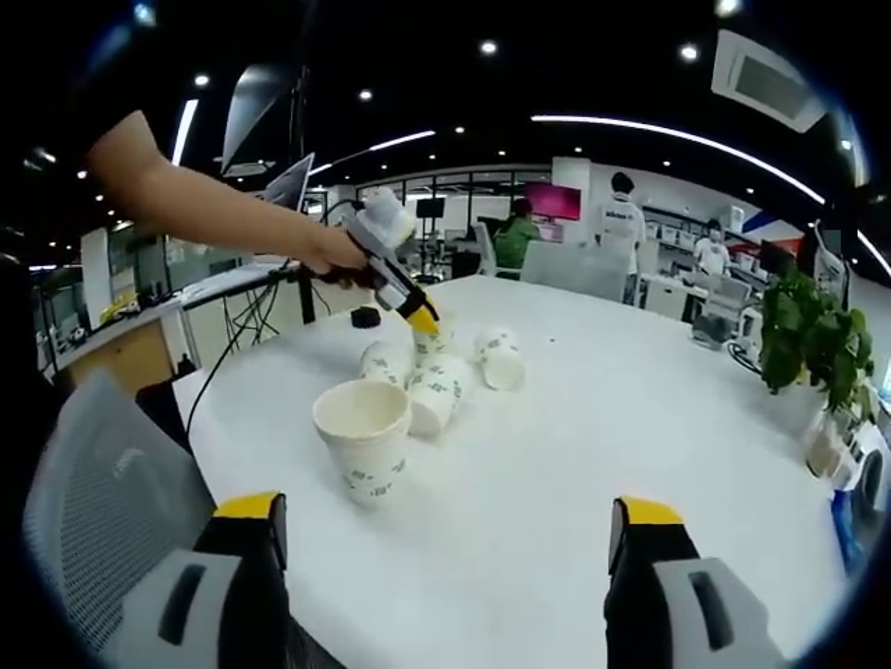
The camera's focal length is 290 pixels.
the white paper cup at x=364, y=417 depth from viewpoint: 9.7 in
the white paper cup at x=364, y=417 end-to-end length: 3.7 in
